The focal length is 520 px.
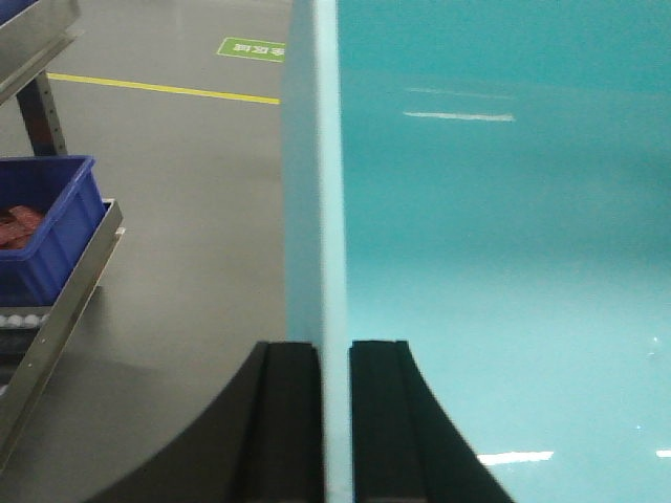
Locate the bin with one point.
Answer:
(503, 209)

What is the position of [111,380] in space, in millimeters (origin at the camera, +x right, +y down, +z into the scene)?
(-542, 391, 1334)

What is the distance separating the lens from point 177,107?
2527 mm

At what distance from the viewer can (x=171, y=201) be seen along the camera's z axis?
192.7 cm

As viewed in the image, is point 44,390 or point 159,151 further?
point 159,151

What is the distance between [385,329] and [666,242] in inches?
4.86

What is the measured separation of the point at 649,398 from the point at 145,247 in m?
1.666

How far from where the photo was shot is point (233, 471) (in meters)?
0.071

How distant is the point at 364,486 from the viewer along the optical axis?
70 millimetres

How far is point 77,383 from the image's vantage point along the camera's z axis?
1322mm

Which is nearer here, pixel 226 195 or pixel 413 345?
pixel 413 345

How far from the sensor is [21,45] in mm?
797

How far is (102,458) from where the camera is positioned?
1.176 meters

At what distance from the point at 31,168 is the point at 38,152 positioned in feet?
0.203

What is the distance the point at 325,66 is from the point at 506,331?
136mm

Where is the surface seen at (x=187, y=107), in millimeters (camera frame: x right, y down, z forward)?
(-663, -590, 2528)

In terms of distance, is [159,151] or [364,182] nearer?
[364,182]

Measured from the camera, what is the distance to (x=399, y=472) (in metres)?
0.073
